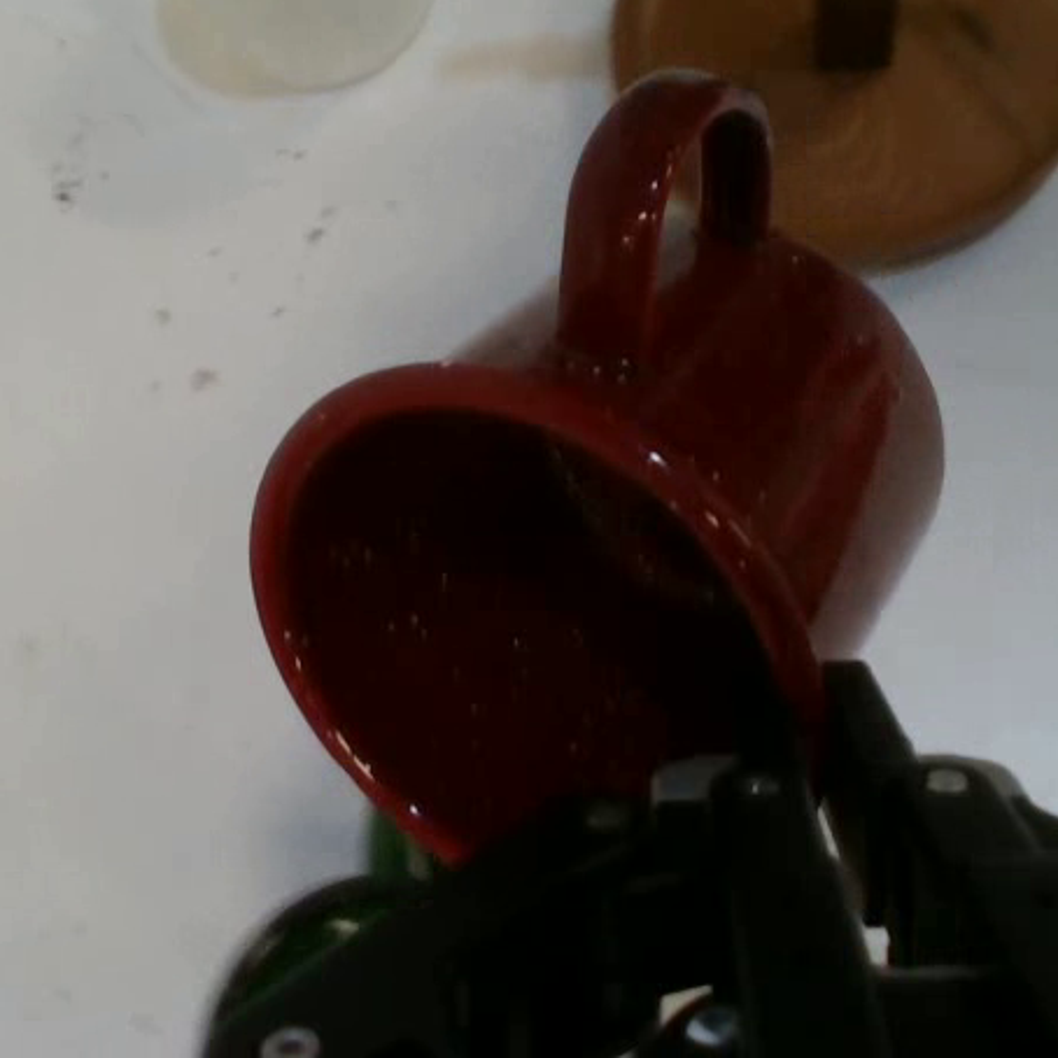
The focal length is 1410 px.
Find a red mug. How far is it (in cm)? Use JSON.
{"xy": [537, 551], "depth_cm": 24.8}
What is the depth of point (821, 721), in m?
0.17
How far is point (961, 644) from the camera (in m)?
0.39
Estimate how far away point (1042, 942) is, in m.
0.10
